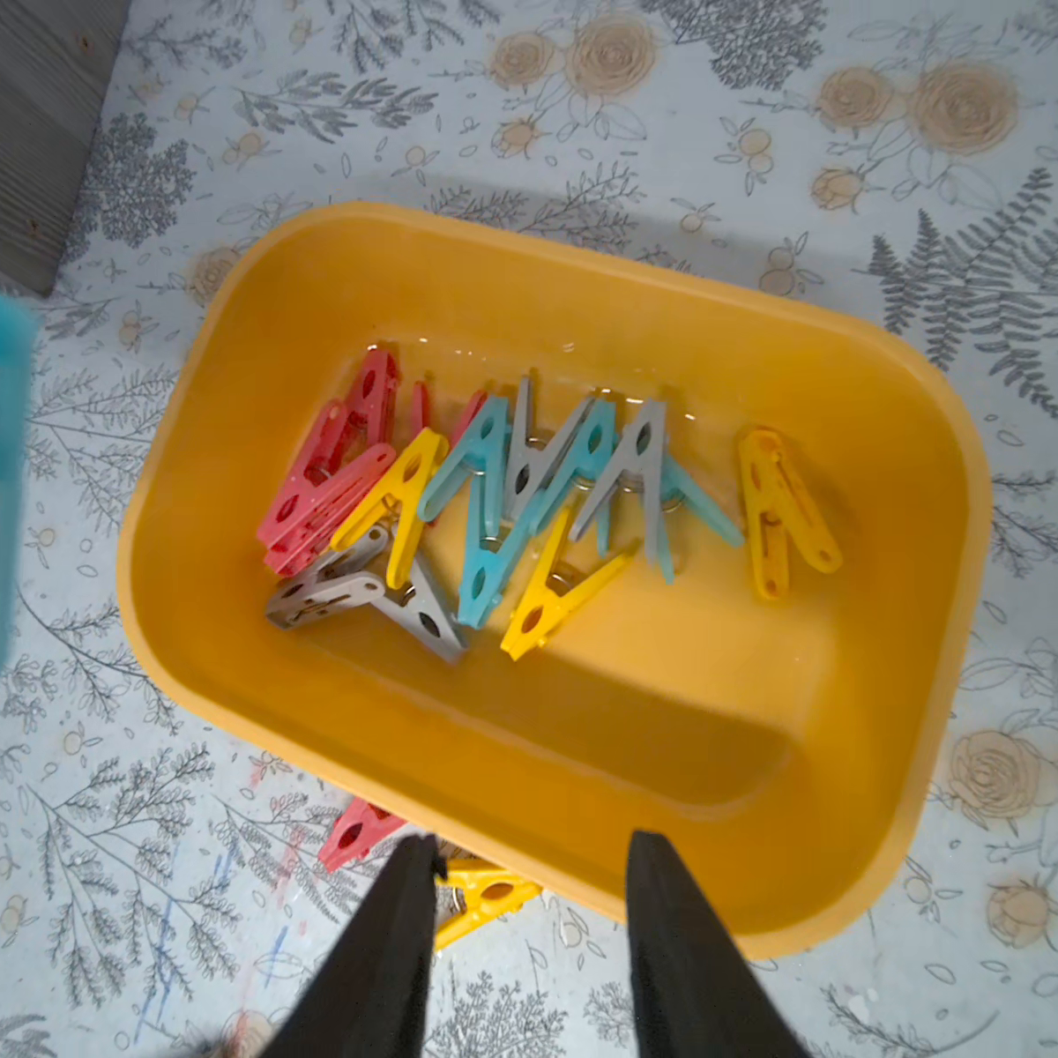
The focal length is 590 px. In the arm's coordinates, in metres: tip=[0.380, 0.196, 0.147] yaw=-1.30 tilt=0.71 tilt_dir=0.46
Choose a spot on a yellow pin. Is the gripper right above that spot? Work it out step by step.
Yellow pin: pixel (495, 890)
Going straight down, the gripper lands at: (589, 763)
Gap right in the picture ≈ -0.034 m
Gap up in the picture ≈ -0.041 m
Picture right, in the arm's axes = (cos(yaw), sin(yaw)) = (cos(-1.30), sin(-1.30)) = (0.267, -0.964)
Picture up, in the arm's axes = (-sin(yaw), cos(yaw)) = (0.964, 0.267)
Move = gap right × picture right + gap up × picture up = -0.034 × (0.267, -0.964) + (-0.041) × (0.964, 0.267) = (-0.049, 0.022) m
New position = tip + move = (0.380, 0.196) + (-0.049, 0.022) = (0.331, 0.218) m
Distance to move = √((-0.049)² + 0.022²) = 0.054 m
Lined up (within 0.02 m)? 0.054 ≥ 0.02, so no
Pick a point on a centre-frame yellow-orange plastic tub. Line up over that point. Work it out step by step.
Centre-frame yellow-orange plastic tub: pixel (729, 721)
Going straight down, the gripper lands at: (589, 763)
Gap right in the picture ≈ 0.051 m
Gap up in the picture ≈ 0.015 m
Picture right, in the arm's axes = (cos(yaw), sin(yaw)) = (cos(-1.30), sin(-1.30)) = (0.267, -0.964)
Picture up, in the arm's axes = (-sin(yaw), cos(yaw)) = (0.964, 0.267)
Move = gap right × picture right + gap up × picture up = 0.051 × (0.267, -0.964) + 0.015 × (0.964, 0.267) = (0.028, -0.045) m
New position = tip + move = (0.380, 0.196) + (0.028, -0.045) = (0.408, 0.151) m
Distance to move = √(0.028² + (-0.045)²) = 0.053 m
Lined up to begin with (within 0.02 m)? 0.053 ≥ 0.02, so no
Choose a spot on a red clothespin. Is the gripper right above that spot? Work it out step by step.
Red clothespin: pixel (365, 824)
Going straight down, the gripper lands at: (589, 763)
Gap right in the picture ≈ -0.083 m
Gap up in the picture ≈ -0.021 m
Picture right, in the arm's axes = (cos(yaw), sin(yaw)) = (cos(-1.30), sin(-1.30)) = (0.267, -0.964)
Picture up, in the arm's axes = (-sin(yaw), cos(yaw)) = (0.964, 0.267)
Move = gap right × picture right + gap up × picture up = -0.083 × (0.267, -0.964) + (-0.021) × (0.964, 0.267) = (-0.042, 0.074) m
New position = tip + move = (0.380, 0.196) + (-0.042, 0.074) = (0.338, 0.270) m
Distance to move = √((-0.042)² + 0.074²) = 0.085 m
Lined up (within 0.02 m)? 0.085 ≥ 0.02, so no
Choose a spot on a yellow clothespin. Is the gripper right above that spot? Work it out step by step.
Yellow clothespin: pixel (782, 512)
Going straight down, the gripper lands at: (589, 763)
Gap right in the picture ≈ 0.069 m
Gap up in the picture ≈ 0.080 m
Picture right, in the arm's axes = (cos(yaw), sin(yaw)) = (cos(-1.30), sin(-1.30)) = (0.267, -0.964)
Picture up, in the arm's axes = (-sin(yaw), cos(yaw)) = (0.964, 0.267)
Move = gap right × picture right + gap up × picture up = 0.069 × (0.267, -0.964) + 0.080 × (0.964, 0.267) = (0.096, -0.045) m
New position = tip + move = (0.380, 0.196) + (0.096, -0.045) = (0.476, 0.151) m
Distance to move = √(0.096² + (-0.045)²) = 0.106 m
Lined up (within 0.02 m)? 0.106 ≥ 0.02, so no
